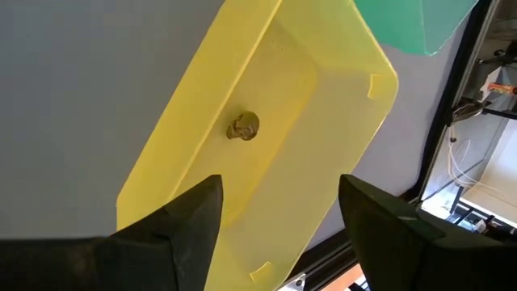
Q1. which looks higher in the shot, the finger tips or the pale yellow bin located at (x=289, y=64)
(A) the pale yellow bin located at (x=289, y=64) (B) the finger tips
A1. A

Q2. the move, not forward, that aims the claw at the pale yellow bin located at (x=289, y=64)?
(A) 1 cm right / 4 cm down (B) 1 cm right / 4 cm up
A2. B

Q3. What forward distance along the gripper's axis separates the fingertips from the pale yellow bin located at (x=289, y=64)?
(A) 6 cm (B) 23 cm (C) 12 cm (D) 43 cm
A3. C

